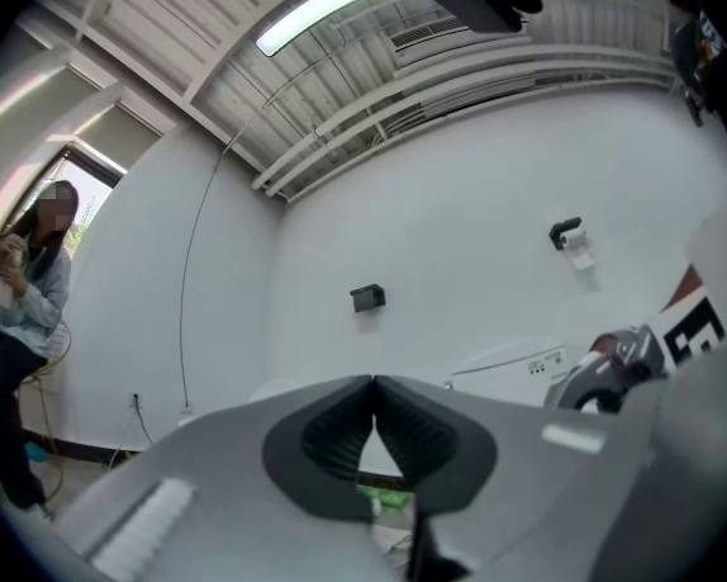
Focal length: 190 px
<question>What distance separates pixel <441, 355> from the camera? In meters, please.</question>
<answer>0.85 meters</answer>
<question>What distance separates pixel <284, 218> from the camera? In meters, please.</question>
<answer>2.11 meters</answer>
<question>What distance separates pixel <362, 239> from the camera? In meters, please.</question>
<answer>1.35 meters</answer>
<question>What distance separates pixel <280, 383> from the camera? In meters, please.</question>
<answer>0.94 meters</answer>
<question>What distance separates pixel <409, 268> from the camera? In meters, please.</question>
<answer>1.08 meters</answer>
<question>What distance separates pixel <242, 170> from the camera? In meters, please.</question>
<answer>1.71 meters</answer>
